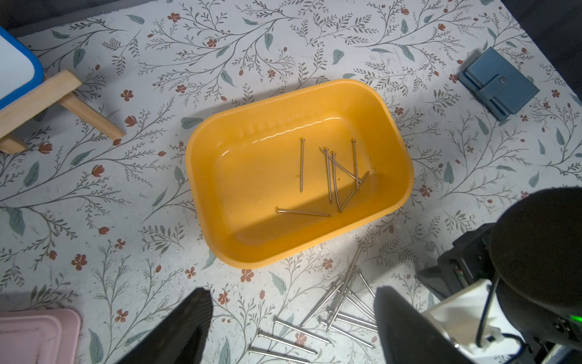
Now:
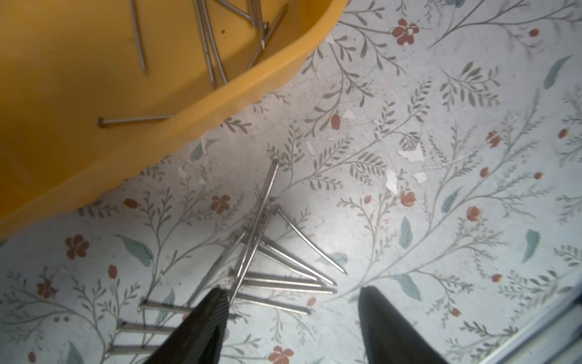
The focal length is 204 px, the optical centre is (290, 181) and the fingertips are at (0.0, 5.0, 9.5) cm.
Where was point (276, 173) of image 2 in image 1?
[359, 252]
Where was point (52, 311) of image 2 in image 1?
[222, 314]
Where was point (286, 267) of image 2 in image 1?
[361, 311]
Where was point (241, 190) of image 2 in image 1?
[339, 258]
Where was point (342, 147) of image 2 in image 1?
[394, 243]
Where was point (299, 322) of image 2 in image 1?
[366, 353]
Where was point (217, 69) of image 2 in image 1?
[334, 195]
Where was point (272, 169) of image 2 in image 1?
[358, 249]
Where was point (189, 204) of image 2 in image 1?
[311, 261]
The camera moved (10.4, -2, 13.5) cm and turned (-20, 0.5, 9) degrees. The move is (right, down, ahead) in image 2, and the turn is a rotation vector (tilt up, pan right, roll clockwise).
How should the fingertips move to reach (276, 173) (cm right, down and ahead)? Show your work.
Same point in image 1: (359, 252)
Lens distortion: small
Without the rotation = (359, 252) rotated by (20, -0.5, -9) degrees = (358, 168)
Disparity in x = 358 - 276 = 82 px
Pixels from centre = 358 - 290 = 68 px
Depth = (focal length · move right - pixels from centre · move ahead) / disparity = (204 · 10.4 - 68 · 13.5) / 82 = (2121.6 - 918) / 82 = 1203.6 / 82 = 14.7 cm
Right of the camera = (x - centre x) · depth / focal length = (276 - 290) · 14.7 / 204 = -1.0 cm
Down from the camera = (y - centre y) · depth / focal length = (173 - 181) · 14.7 / 204 = -0.6 cm
Offset = (right, down, depth) - fingertips = (-1.0, -0.6, 14.7) - (0.0, 5.0, 9.5) = (-1.0, -5.6, 5.2) cm
Between the fingers? no
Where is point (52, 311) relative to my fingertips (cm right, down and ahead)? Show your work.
Same point in image 1: (222, 314)
Lens distortion: small
Without the rotation = (222, 314) rotated by (20, -0.5, -9) degrees = (244, 236)
Disparity in x = 244 - 52 = 192 px
Pixels from centre = 244 - 290 = -46 px
Depth = (focal length · move right - pixels from centre · move ahead) / disparity = (204 · 10.4 - (-46) · 13.5) / 192 = (2121.6 - (-621)) / 192 = 2742.6 / 192 = 14.3 cm
Right of the camera ≈ -16.8 cm
Down from the camera ≈ 8.6 cm
Offset = (right, down, depth) - fingertips = (-16.8, 8.6, 14.3) - (0.0, 5.0, 9.5) = (-16.8, 3.6, 4.8) cm
Between the fingers? no
